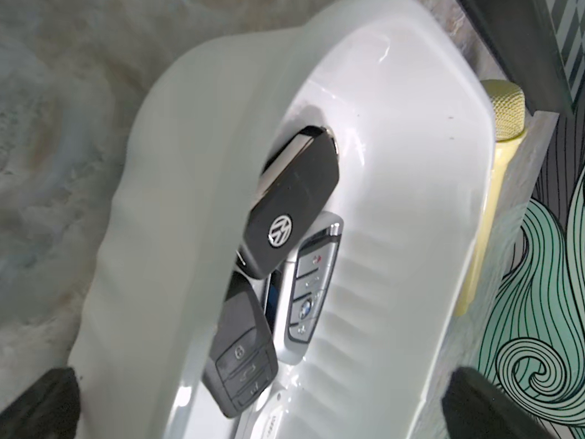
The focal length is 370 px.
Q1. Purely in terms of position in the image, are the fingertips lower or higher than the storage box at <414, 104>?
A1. Lower

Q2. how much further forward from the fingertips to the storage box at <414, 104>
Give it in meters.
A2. 0.095m

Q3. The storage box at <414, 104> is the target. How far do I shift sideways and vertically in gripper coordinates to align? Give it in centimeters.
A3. Right 6.7cm, up 3.9cm

